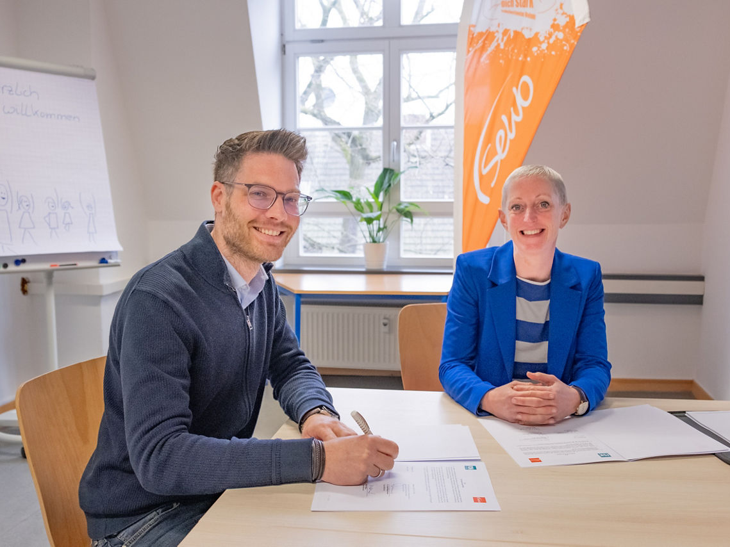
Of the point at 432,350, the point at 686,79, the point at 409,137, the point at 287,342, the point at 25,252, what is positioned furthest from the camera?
the point at 409,137

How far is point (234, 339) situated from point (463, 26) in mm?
2058

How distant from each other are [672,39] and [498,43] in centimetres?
150

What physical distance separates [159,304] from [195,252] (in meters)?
0.18

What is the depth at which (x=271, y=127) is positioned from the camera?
409cm

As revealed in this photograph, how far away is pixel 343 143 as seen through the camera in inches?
170

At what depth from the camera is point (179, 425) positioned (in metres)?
0.98

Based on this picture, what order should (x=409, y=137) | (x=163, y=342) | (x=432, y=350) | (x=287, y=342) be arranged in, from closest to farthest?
(x=163, y=342) → (x=287, y=342) → (x=432, y=350) → (x=409, y=137)

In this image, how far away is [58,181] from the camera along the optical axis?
2803 mm

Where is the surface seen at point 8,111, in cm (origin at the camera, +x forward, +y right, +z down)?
(264, -164, -75)

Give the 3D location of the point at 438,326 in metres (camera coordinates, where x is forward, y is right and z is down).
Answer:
(1.86, 0.23, 0.17)

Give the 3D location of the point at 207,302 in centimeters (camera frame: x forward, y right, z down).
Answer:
(115, -31, 6)

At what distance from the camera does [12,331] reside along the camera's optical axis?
10.8 feet

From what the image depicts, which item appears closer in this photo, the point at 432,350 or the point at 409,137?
the point at 432,350

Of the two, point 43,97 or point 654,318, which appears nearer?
point 43,97

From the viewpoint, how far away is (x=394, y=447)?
3.25 ft

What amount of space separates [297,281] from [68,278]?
1.36m

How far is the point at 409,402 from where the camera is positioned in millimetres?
1404

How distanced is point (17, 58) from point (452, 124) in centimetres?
270

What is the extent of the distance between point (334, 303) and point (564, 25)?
2.54 metres

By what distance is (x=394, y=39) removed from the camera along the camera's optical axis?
416 cm

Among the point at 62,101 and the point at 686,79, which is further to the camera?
the point at 686,79

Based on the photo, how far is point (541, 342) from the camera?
1567 millimetres
